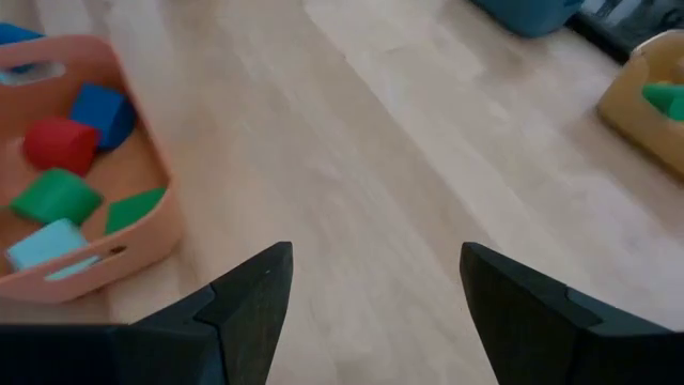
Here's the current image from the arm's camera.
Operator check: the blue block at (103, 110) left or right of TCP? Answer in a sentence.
In the photo, the blue block at (103, 110) is found to the left of the gripper.

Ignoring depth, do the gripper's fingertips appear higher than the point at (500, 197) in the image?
No.

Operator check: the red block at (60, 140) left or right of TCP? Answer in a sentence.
In the photo, the red block at (60, 140) is found to the left of the gripper.

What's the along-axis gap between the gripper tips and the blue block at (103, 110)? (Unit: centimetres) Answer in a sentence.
The remaining forward travel before the fingers are even with the blue block at (103, 110) is 14.0 centimetres.

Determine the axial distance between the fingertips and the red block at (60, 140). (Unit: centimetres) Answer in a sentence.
For the fingertips to be even with the red block at (60, 140), the arm must advance 11.2 centimetres.

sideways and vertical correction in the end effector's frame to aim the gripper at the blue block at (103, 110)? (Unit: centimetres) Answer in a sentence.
It's 17.4 centimetres to the left and 2.6 centimetres up in the gripper's frame.

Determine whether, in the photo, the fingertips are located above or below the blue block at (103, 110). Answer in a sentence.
The fingertips appear below the blue block at (103, 110) in the photo.

